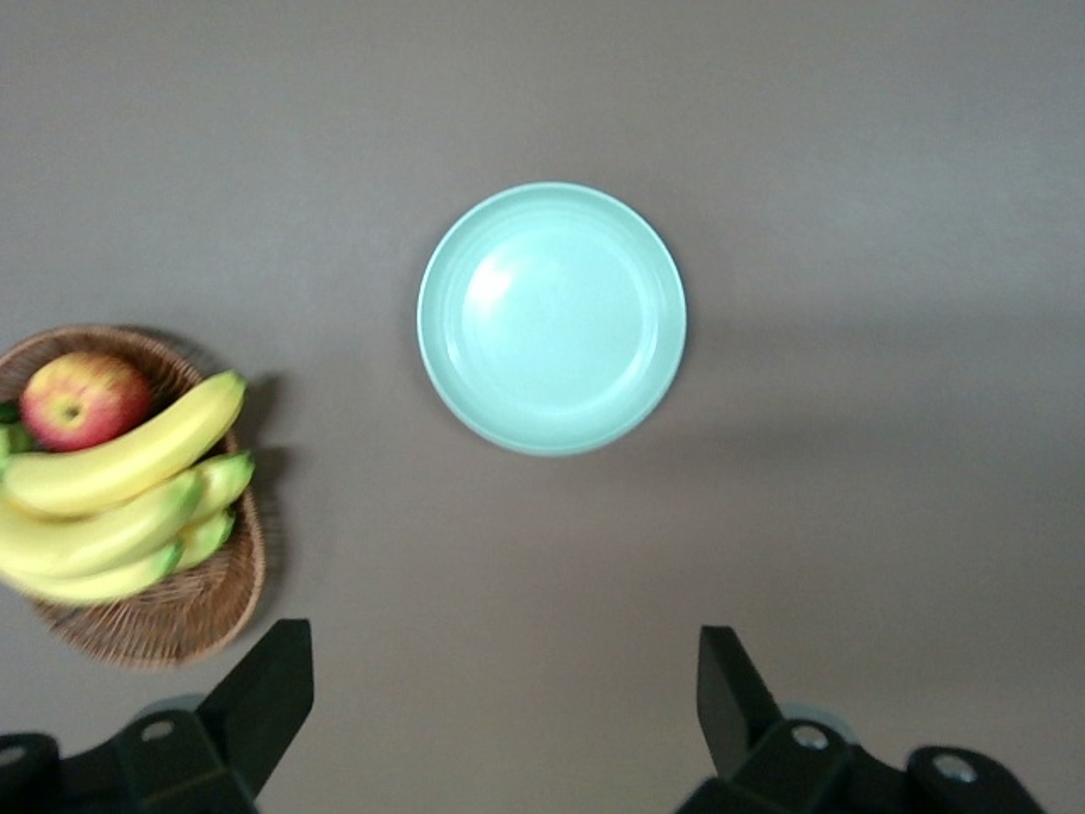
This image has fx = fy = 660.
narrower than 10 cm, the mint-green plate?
No
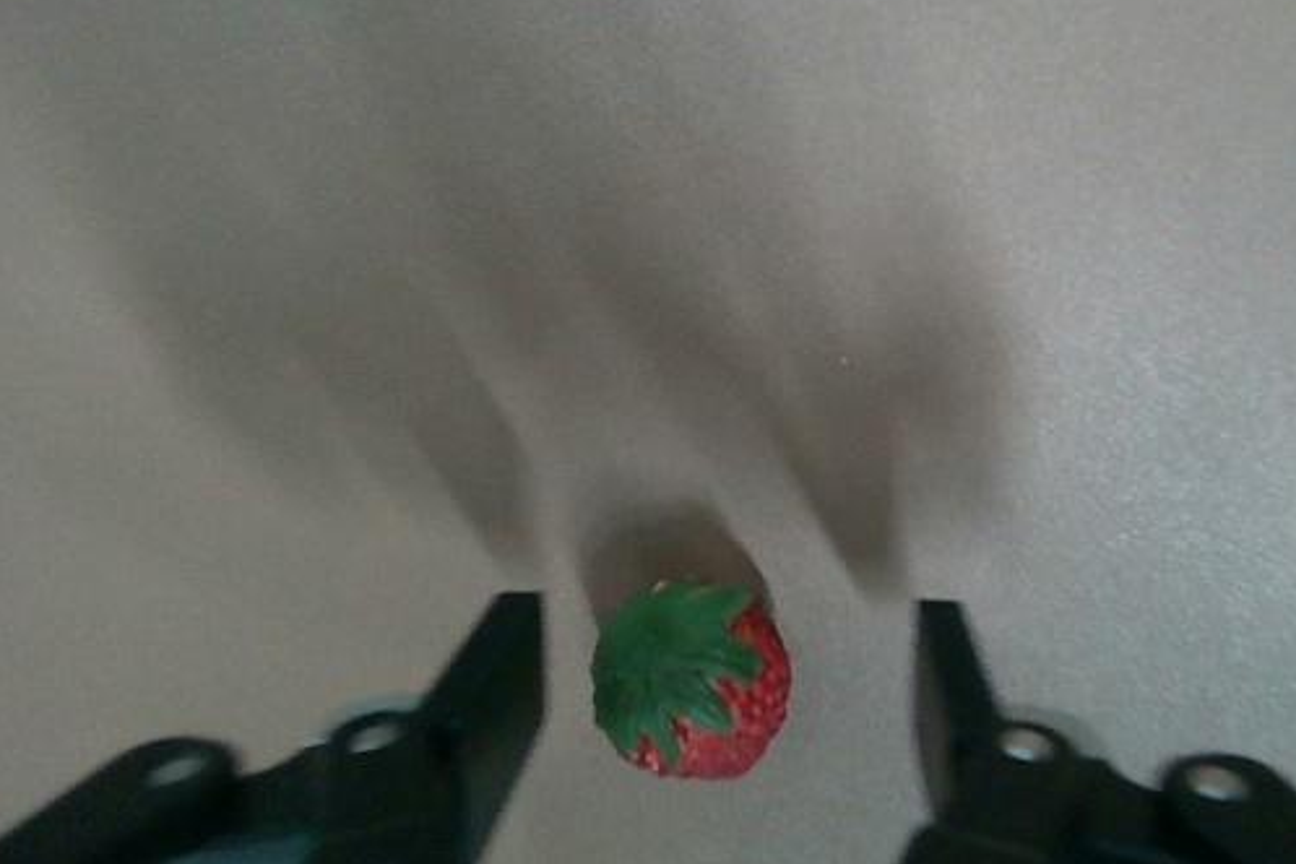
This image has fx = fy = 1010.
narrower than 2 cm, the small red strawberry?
No
